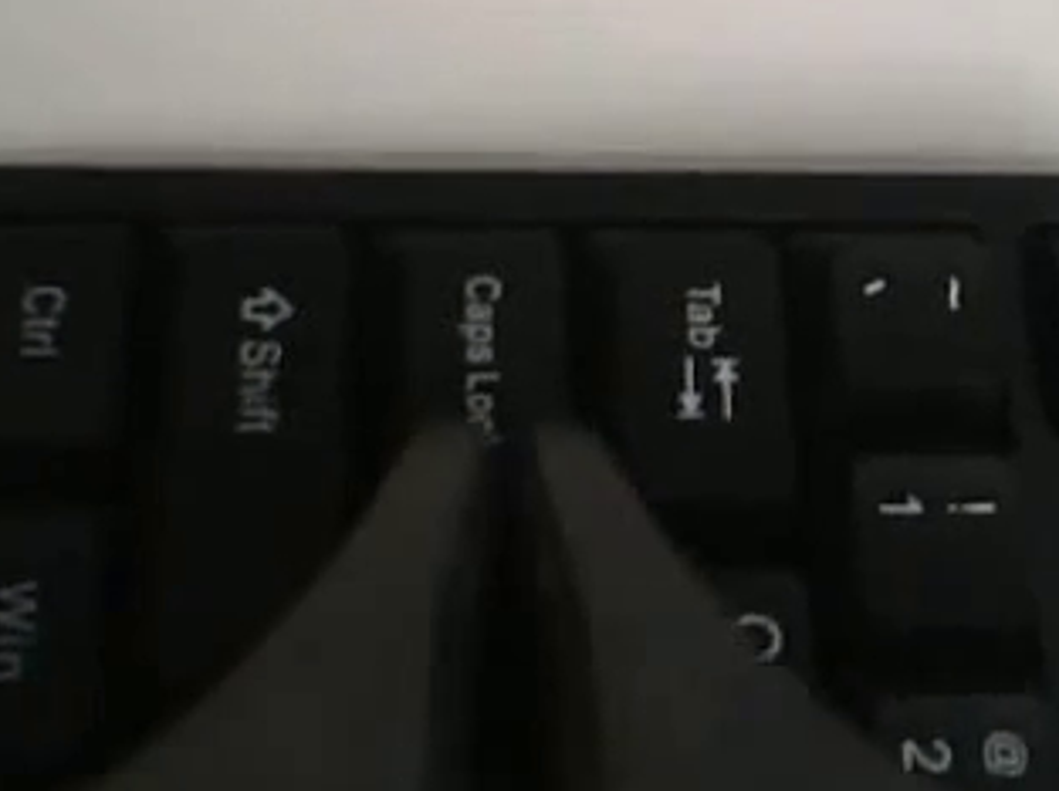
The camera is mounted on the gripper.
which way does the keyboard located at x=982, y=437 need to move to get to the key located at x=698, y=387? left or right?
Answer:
Left
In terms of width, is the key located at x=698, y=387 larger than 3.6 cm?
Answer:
Nope
